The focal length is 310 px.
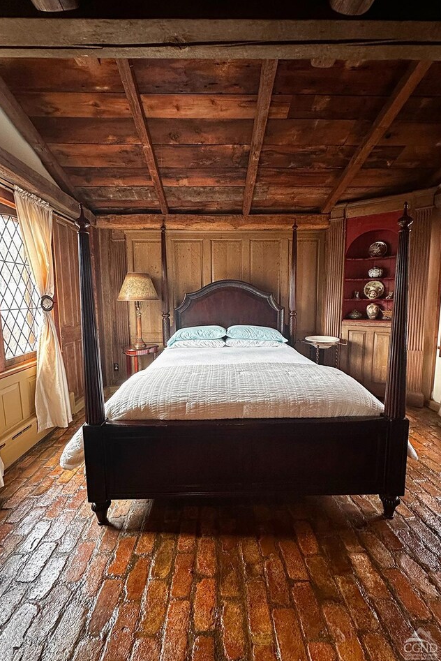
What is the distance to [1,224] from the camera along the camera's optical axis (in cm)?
265

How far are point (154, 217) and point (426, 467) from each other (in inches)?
156

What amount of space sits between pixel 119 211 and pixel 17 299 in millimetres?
1929

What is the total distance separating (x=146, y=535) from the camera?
1809mm

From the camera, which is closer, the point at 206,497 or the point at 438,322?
the point at 206,497

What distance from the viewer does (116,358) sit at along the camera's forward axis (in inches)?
178

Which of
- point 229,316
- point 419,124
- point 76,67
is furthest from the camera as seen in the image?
point 229,316

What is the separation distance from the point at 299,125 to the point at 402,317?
2140 mm

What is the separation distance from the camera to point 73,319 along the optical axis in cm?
373

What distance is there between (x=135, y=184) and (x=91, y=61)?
1.39 m

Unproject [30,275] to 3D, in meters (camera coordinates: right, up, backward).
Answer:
(-1.83, 0.53, -3.01)

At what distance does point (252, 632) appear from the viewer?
50.1 inches

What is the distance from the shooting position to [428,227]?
362 cm

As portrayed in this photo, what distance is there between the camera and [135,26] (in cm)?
145

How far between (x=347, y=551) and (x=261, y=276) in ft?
11.0

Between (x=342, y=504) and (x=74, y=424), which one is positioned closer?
(x=342, y=504)

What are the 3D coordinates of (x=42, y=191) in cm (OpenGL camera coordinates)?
(-164, 128, -289)

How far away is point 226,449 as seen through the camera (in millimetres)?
1835

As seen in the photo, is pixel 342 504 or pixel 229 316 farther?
pixel 229 316

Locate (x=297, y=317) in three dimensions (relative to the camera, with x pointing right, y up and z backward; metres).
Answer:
(1.11, 0.19, -4.54)

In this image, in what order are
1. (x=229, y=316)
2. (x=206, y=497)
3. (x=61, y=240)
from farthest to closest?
(x=229, y=316) → (x=61, y=240) → (x=206, y=497)

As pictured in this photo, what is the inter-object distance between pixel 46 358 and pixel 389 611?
9.98ft

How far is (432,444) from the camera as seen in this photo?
9.45 feet
